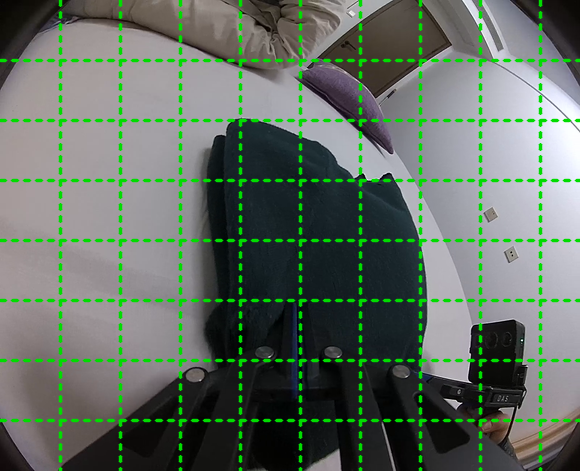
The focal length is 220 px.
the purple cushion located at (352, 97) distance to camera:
60.3 cm.
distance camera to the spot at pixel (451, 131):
146.0 cm.
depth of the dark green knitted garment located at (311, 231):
15.0 cm.
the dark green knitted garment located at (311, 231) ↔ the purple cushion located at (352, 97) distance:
69.7 cm.
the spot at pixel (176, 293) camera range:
10.6 cm.
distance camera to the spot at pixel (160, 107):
15.2 cm.
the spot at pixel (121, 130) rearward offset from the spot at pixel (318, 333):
2.3 cm.
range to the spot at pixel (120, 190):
10.4 cm.
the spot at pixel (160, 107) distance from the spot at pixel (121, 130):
5.5 cm.
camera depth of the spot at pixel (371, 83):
210.3 cm.
